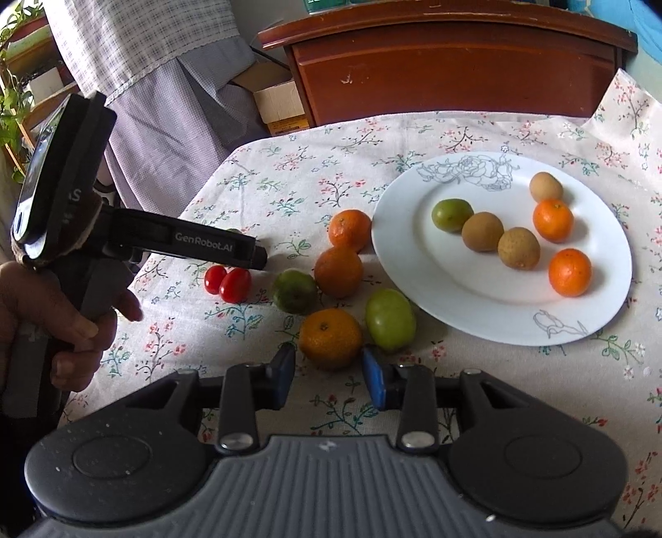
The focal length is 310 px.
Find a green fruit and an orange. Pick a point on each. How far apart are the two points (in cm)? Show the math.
Green fruit: at (389, 314), depth ≈ 16.0 cm
Orange: at (329, 335), depth ≈ 15.2 cm
Offset across the image ≈ 3.3 cm
Depth offset = 16.0 - 15.2 = 0.8 cm
Distance = √(offset across the image² + depth offset²) = √(3.3² + 0.8²) = 3.4 cm
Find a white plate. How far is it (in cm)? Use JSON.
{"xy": [465, 288], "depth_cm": 17.3}
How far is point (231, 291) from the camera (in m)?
0.22
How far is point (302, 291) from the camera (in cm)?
18.8
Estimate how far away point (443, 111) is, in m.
0.33
